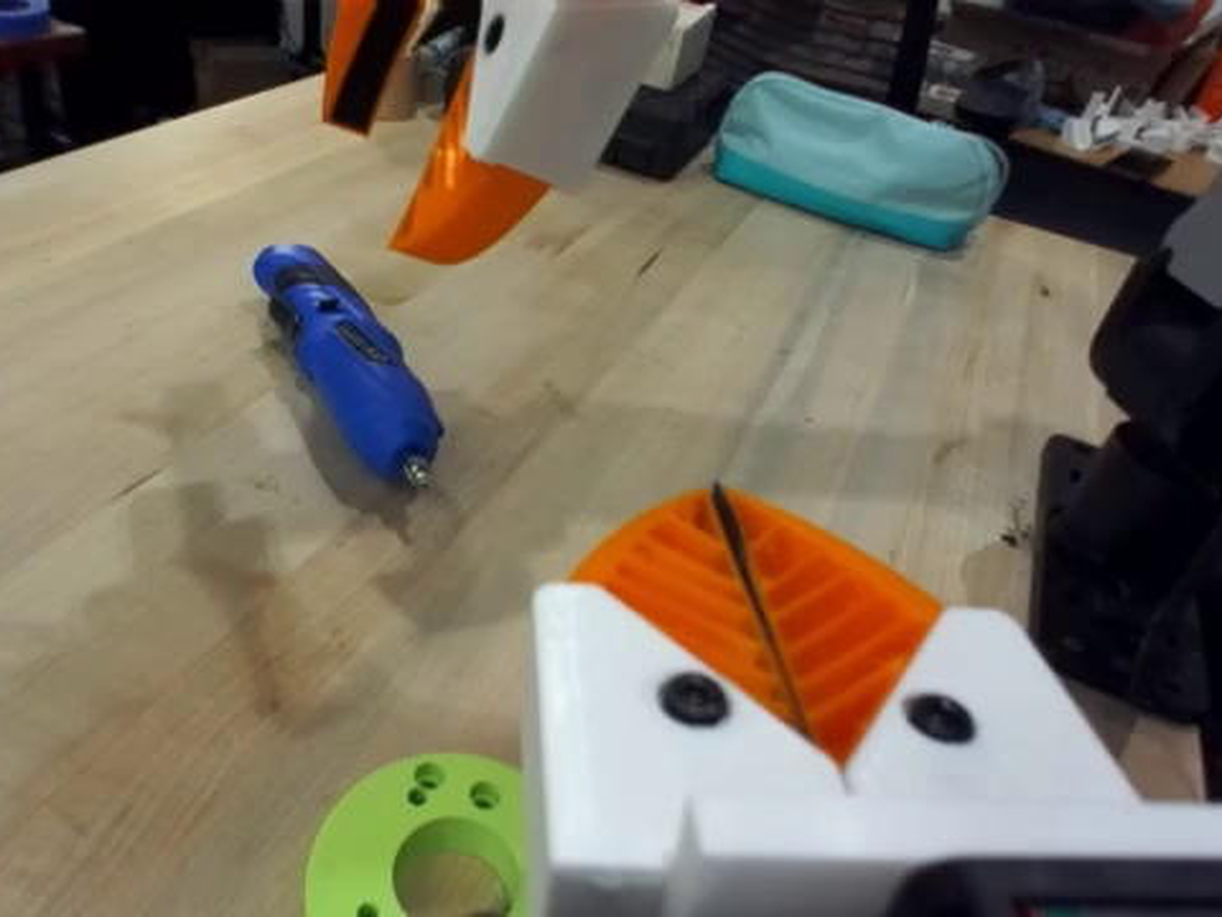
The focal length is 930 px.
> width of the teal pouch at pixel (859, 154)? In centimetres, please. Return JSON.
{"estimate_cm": 10.2}
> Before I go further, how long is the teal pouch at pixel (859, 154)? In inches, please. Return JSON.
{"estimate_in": 9.3}
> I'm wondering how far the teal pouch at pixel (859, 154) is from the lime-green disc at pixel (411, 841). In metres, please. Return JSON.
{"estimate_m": 0.703}
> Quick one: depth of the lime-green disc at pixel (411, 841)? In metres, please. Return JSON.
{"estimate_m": 0.293}
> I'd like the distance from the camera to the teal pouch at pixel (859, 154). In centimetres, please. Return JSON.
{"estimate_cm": 77.9}
